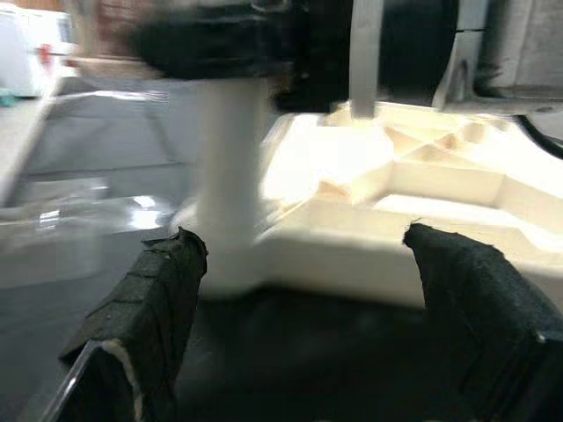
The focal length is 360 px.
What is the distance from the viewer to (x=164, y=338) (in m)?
0.072

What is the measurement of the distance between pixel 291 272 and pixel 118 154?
0.890 feet

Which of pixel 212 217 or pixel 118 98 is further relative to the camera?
pixel 118 98

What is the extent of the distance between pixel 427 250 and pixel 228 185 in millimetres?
113

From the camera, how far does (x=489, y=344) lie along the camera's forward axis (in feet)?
0.216

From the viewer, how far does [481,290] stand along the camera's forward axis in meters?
0.069

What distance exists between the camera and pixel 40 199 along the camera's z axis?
0.284 meters

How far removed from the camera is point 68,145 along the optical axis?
39.7cm

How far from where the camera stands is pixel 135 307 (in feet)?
0.211

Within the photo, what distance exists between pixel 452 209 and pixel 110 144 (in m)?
0.365

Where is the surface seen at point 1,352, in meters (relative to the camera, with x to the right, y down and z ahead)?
(-0.128, 0.063, 0.160)

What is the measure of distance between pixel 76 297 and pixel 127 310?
15.9cm

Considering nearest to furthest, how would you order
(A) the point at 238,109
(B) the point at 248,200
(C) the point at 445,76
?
(C) the point at 445,76
(A) the point at 238,109
(B) the point at 248,200

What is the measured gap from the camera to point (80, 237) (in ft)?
0.794

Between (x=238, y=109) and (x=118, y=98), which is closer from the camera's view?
(x=238, y=109)

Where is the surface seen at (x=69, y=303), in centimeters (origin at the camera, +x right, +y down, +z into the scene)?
(-11.5, 4.9, 19.0)

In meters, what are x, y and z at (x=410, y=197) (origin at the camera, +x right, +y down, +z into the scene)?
(0.108, -0.012, 0.310)

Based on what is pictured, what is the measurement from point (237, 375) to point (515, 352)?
13.2cm

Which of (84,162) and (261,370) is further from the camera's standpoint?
(84,162)

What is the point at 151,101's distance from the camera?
23.65 inches

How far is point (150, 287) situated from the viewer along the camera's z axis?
6.9cm

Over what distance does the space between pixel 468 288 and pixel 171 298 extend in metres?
0.062

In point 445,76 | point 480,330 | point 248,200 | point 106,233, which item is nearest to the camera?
point 480,330
